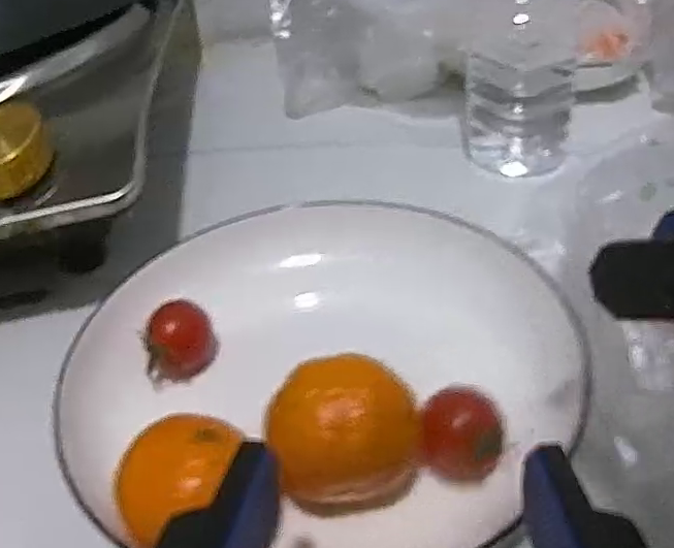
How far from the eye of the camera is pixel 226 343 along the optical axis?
0.814 feet

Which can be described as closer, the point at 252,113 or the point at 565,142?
the point at 565,142

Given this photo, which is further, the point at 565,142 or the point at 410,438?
the point at 565,142

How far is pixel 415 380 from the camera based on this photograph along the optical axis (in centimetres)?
22.5

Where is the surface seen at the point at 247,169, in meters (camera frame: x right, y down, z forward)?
(-0.055, -0.064, 0.381)

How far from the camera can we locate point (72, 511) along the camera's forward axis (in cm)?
19.8

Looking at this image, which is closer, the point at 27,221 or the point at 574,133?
the point at 27,221

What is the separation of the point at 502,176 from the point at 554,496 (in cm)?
28.1

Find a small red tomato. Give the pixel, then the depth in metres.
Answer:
(181,335), 0.224 metres

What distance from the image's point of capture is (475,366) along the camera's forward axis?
0.224 metres

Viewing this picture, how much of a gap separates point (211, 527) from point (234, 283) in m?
0.176

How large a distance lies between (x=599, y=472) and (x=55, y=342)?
0.234 m

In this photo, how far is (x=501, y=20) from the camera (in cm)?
30.0

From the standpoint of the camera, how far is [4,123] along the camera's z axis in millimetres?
232

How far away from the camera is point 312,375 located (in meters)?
0.168

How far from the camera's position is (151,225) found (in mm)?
341

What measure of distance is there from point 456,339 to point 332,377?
0.084 meters

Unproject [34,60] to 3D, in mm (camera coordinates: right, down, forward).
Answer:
(-187, -131, 341)
